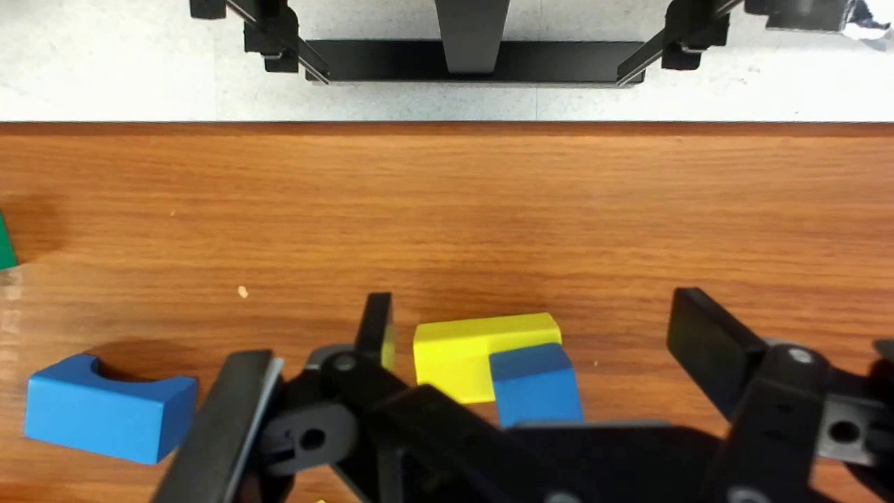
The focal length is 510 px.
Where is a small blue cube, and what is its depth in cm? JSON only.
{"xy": [537, 390], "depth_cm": 18.0}
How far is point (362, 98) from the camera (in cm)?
95.2
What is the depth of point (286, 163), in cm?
23.6
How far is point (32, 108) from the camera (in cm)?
100.0
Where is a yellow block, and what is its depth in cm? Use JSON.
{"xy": [453, 353], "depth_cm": 21.0}
